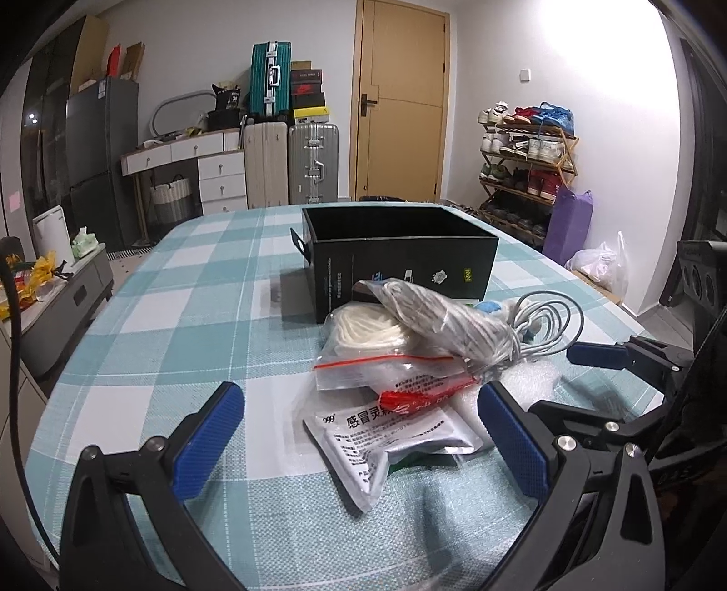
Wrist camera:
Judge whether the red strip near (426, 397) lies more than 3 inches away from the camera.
yep
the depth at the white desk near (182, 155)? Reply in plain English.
From the lens, the white desk near (182, 155) is about 56.5 inches away.
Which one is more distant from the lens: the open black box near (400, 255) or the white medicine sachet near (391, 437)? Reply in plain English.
Given the open black box near (400, 255) and the white medicine sachet near (391, 437), the farther one from the lens is the open black box.
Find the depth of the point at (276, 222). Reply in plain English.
The point at (276, 222) has a depth from the camera of 19.9 inches.
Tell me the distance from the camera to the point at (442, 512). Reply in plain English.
In this image, the depth of the point at (442, 512) is roughly 4.2 inches.
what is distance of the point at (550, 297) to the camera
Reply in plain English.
By my estimate, the point at (550, 297) is 12.0 inches from the camera.
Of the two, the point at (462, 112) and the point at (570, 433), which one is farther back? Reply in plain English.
Depth comparison of the point at (462, 112) and the point at (570, 433): the farther is the point at (462, 112).
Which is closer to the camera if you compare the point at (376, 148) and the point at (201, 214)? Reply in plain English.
Between the point at (376, 148) and the point at (201, 214), the one more in the foreground is the point at (201, 214).
